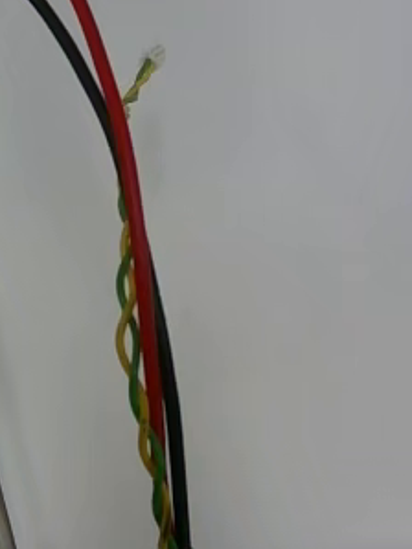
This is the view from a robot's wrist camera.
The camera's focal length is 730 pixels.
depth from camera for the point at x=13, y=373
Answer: ~20.2cm
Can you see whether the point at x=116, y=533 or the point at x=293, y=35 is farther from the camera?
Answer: the point at x=116, y=533
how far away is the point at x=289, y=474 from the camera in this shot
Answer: ~20.0cm
